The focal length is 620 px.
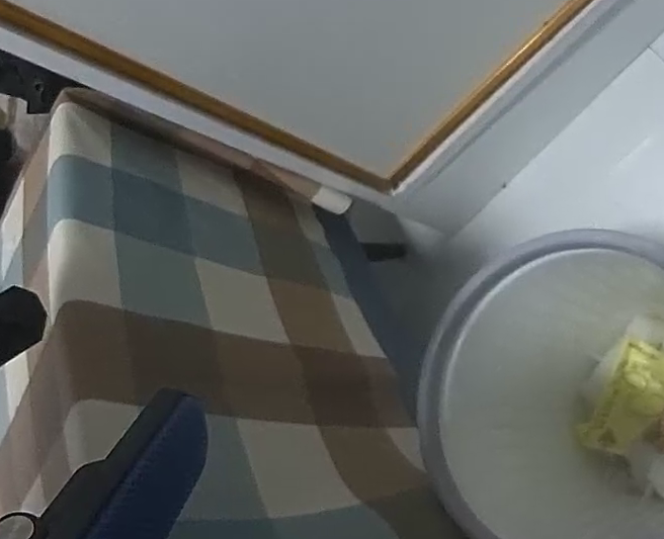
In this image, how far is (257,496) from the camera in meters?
0.320

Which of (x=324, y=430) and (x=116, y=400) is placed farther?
(x=324, y=430)

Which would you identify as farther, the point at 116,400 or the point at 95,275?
the point at 95,275

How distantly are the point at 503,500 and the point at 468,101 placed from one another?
1.124ft

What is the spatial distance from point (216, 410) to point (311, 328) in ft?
0.420

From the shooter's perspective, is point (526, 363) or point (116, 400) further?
point (526, 363)

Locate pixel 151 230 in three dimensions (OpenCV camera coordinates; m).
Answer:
(-0.124, -0.025, 0.413)

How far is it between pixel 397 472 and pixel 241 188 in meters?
0.269

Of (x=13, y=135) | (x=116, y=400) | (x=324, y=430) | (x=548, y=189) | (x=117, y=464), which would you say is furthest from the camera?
(x=13, y=135)

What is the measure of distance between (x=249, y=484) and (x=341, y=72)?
0.308 m

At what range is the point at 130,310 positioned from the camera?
13.82 inches

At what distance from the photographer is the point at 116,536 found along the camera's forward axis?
8.5cm

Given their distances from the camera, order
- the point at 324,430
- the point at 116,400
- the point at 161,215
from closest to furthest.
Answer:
the point at 116,400 → the point at 324,430 → the point at 161,215

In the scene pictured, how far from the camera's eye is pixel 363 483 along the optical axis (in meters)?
0.368

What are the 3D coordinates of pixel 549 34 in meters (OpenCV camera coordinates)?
(0.184, -0.204, 0.492)

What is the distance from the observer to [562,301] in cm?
40.4

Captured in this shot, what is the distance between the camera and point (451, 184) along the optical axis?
615mm

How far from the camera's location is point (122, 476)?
0.303 feet

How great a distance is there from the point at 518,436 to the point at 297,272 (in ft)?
0.693

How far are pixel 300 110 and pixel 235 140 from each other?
5.6 cm

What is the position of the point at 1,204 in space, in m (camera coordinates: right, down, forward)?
(-0.827, -0.139, 1.389)

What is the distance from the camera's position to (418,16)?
44.5cm

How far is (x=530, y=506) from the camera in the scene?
37.8 centimetres
